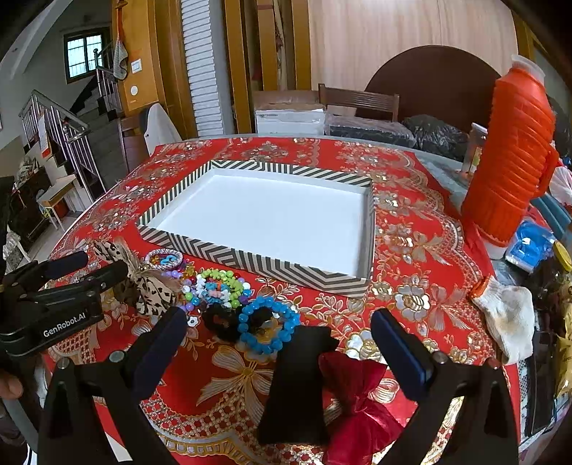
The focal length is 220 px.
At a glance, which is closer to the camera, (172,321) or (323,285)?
(172,321)

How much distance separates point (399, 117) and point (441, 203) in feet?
2.745

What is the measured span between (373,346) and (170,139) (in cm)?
134.5

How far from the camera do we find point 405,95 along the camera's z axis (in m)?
0.894

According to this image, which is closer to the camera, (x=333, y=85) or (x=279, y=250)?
(x=279, y=250)

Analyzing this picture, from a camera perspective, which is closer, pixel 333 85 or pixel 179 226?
pixel 179 226

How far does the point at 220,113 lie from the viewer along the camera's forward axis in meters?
1.130

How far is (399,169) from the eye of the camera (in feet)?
1.598

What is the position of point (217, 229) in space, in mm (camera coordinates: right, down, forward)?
(-102, -5, 318)

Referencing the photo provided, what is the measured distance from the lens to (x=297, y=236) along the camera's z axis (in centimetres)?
30.2

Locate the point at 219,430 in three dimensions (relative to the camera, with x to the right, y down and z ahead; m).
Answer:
(-0.054, 0.164, 0.123)

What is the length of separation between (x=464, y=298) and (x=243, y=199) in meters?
0.377

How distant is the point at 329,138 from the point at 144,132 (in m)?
1.132

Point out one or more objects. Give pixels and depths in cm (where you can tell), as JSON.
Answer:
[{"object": "black bow", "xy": [298, 381], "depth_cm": 13.7}, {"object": "orange thermos", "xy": [512, 161]}, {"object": "white glove", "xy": [508, 316]}, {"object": "blue bead bracelet", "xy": [269, 327]}, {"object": "leopard-print bow", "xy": [150, 291], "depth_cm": 19.2}]

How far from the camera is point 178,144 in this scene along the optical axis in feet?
2.196

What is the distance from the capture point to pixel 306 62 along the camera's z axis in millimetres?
870

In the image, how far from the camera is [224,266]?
0.868 ft

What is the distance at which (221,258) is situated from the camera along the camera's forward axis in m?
0.254
